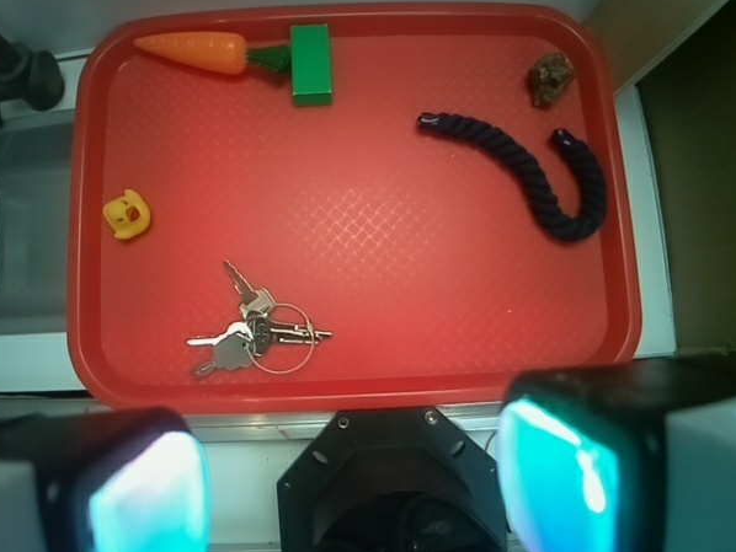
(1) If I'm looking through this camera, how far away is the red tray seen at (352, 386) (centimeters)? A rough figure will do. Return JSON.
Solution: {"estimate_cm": 28}
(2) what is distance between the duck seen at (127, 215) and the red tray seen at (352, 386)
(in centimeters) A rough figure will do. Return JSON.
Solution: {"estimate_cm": 20}
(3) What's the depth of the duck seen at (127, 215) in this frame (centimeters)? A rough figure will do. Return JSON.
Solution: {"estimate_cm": 28}
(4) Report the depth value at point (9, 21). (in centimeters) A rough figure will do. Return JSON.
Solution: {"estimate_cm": 27}
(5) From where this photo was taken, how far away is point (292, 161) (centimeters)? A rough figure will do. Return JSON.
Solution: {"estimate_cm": 30}
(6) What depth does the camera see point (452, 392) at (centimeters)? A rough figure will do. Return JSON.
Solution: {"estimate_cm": 27}
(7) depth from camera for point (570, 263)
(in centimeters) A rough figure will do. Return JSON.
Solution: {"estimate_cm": 30}
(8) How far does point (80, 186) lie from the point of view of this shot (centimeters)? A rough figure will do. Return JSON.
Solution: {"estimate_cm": 28}
